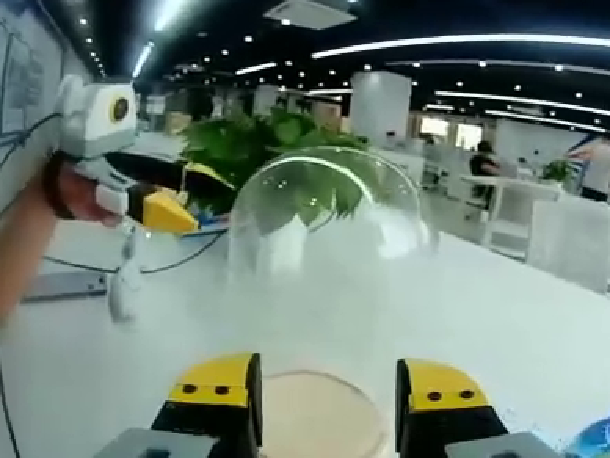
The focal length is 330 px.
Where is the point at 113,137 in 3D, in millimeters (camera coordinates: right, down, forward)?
(-186, -83, 272)

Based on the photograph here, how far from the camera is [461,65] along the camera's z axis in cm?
440.1

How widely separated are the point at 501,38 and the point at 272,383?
4389 millimetres

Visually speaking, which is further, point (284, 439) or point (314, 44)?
point (314, 44)

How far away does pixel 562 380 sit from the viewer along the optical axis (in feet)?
1.100

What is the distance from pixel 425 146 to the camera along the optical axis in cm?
478.8

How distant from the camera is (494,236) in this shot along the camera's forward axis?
1806 mm

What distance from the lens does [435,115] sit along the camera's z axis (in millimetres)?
4709

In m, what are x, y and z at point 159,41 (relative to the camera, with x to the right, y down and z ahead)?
(-2.530, -3.056, 4.535)

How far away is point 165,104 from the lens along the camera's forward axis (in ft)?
15.824

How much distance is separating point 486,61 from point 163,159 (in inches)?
207.97

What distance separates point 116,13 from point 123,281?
193.63 inches

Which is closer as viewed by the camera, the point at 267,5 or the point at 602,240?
the point at 602,240

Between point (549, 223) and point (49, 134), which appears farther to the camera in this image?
point (549, 223)

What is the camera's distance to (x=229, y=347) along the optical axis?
16.48 inches

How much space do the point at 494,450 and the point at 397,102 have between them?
5.354 metres

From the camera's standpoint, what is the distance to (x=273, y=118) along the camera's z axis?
0.521 metres
